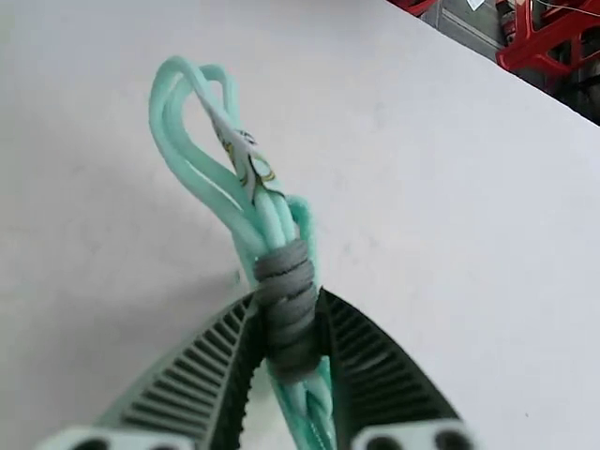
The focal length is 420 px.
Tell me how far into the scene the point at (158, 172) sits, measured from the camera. 11.9 inches
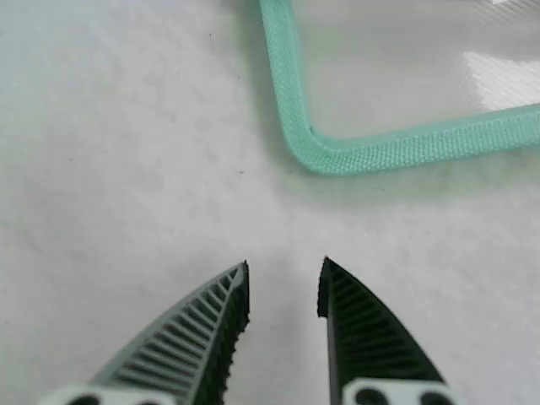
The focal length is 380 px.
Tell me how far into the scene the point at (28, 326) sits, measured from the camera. 7.5 inches
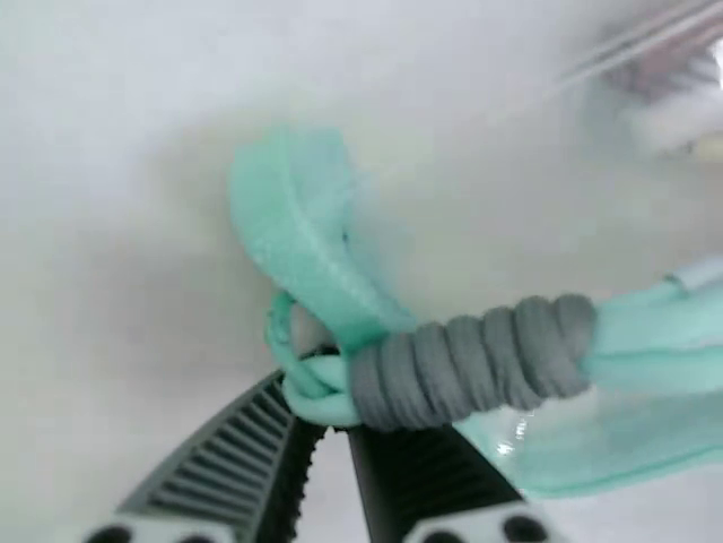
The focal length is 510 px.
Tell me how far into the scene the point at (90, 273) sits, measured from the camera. 5.6 inches
